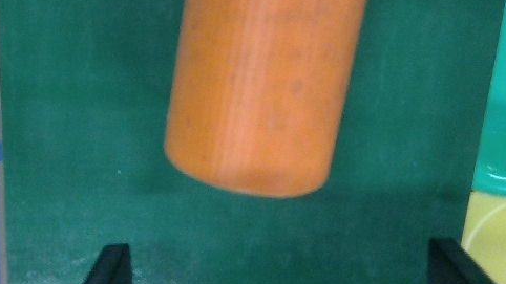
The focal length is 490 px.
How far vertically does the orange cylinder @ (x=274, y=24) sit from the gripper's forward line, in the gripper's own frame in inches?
The orange cylinder @ (x=274, y=24) is 3 inches up.
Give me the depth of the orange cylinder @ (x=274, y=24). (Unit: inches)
Roughly 5 inches.
